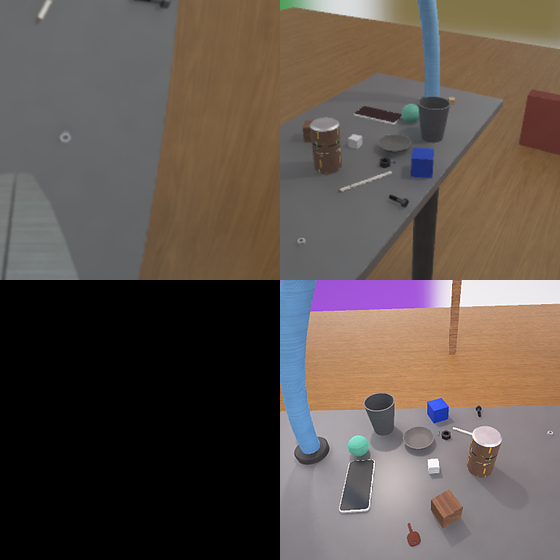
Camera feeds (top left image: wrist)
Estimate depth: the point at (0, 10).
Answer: 1.6 feet
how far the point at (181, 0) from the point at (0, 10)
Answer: 3.3 feet
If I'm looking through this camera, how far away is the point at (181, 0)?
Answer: 4.5 feet
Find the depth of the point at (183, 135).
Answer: 5.4 feet
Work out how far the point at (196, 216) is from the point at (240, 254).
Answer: 1.4 feet
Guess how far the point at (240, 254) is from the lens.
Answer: 6.9 feet
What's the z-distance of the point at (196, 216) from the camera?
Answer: 6.2 feet
